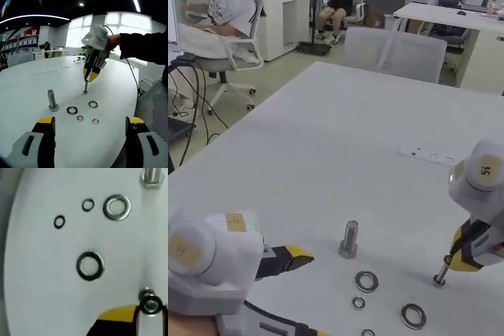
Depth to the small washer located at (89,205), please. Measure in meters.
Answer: 0.208 m
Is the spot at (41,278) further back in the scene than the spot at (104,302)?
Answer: yes
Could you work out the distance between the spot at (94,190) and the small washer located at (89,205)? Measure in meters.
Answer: 0.023 m
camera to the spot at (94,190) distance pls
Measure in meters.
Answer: 0.209 m
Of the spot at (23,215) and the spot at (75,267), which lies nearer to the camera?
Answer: the spot at (75,267)
